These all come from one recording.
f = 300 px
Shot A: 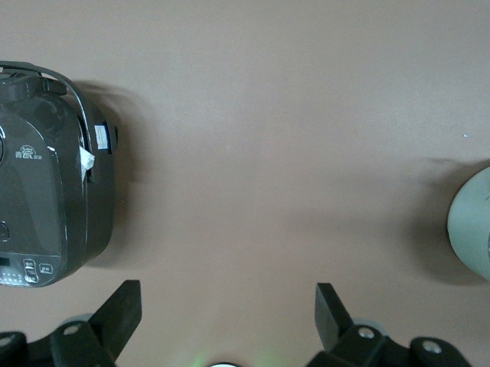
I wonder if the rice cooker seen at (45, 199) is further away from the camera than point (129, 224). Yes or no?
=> No.
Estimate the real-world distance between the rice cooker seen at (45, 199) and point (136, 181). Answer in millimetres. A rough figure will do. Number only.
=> 195
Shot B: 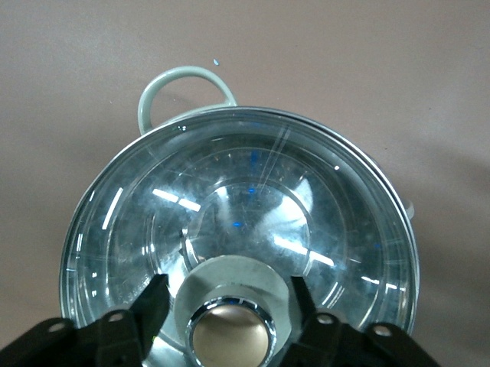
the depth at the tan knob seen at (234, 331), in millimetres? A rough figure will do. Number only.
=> 147
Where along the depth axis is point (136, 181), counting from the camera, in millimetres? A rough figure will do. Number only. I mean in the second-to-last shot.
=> 651
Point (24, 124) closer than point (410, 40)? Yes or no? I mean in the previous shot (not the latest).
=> Yes.
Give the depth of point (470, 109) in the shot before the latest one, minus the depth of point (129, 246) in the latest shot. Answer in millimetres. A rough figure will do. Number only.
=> 338
